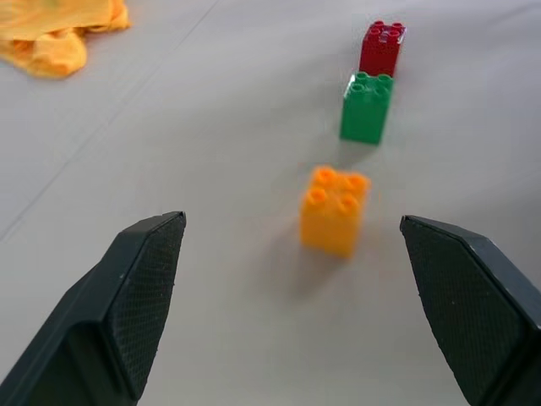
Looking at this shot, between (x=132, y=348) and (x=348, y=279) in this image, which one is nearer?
(x=132, y=348)

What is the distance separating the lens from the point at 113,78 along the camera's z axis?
0.361 metres

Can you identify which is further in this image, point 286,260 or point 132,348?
point 286,260

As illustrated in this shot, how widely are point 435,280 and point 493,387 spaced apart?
2.5 centimetres

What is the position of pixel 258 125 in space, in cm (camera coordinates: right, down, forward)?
(-1.0, -6.4, 27.5)

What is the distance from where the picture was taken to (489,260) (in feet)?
0.223

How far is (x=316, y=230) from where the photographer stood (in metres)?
0.184

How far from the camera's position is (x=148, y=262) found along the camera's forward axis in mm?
72

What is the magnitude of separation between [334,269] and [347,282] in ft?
0.035

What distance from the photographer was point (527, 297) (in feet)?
0.198

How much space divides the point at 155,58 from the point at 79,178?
0.185m

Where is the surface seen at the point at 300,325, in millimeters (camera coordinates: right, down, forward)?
(15, 62, 169)

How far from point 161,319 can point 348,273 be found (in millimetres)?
125

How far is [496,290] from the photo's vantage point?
0.206 ft

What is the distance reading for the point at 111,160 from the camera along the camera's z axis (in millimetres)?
274

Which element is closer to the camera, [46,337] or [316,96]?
[46,337]

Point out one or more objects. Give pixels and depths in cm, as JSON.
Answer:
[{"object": "orange-yellow cube", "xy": [334, 210], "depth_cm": 16.9}, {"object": "green cube", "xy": [366, 105], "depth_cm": 22.2}, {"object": "red cube", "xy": [382, 46], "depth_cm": 25.9}]

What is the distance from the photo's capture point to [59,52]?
368 millimetres
